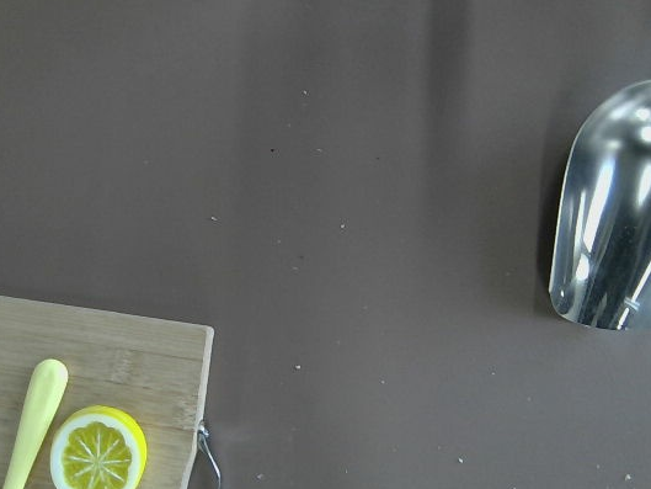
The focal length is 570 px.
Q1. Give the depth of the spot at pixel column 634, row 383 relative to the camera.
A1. approx. 36.3 centimetres

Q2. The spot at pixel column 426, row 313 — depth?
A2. approx. 36.9 centimetres

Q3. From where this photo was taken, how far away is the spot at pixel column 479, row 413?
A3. approx. 36.5 centimetres

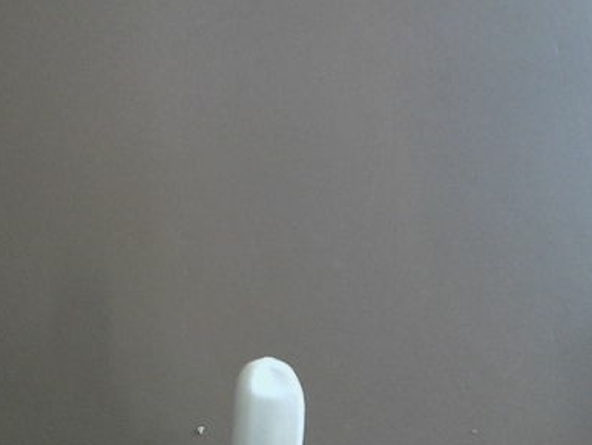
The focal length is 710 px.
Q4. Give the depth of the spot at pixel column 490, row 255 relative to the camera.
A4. approx. 30.5 centimetres

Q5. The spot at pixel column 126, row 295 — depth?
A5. approx. 23.3 centimetres

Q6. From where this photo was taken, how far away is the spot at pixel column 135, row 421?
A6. approx. 22.4 centimetres

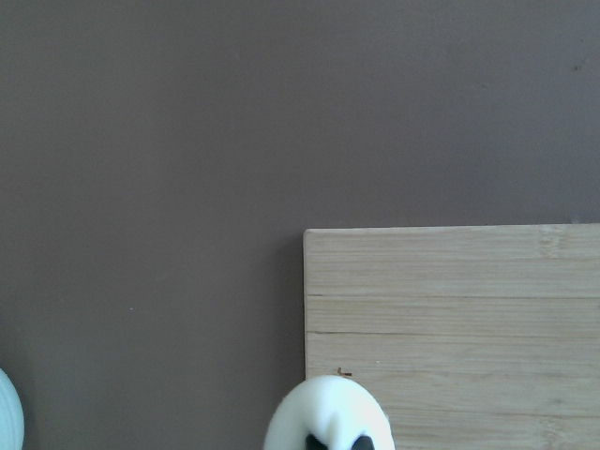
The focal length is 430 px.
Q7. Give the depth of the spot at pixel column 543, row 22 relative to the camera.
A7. approx. 26.7 centimetres

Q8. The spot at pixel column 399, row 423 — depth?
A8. approx. 26.2 centimetres

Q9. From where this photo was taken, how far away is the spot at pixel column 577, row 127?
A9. approx. 26.4 centimetres

